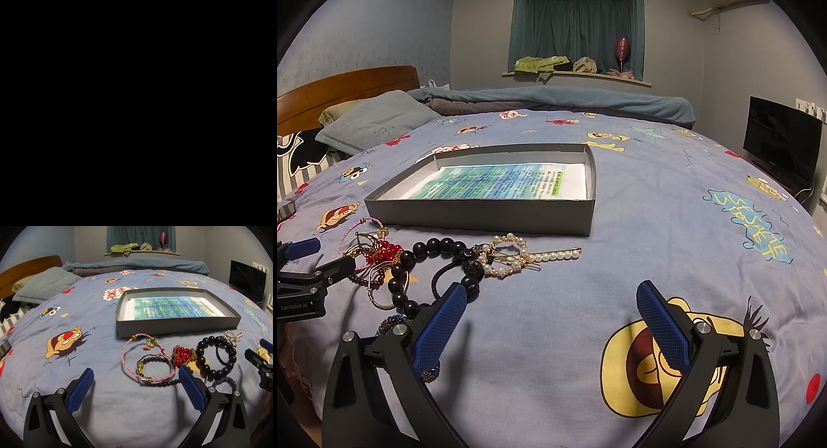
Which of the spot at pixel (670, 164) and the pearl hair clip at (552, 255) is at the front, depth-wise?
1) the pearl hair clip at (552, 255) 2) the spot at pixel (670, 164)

1) the pearl hair clip at (552, 255)

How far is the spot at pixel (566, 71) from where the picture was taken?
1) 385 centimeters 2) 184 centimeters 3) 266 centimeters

2) 184 centimeters

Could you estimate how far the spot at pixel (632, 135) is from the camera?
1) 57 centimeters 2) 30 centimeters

1) 57 centimeters

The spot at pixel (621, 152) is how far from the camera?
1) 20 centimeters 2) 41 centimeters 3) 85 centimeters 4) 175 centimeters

2) 41 centimeters

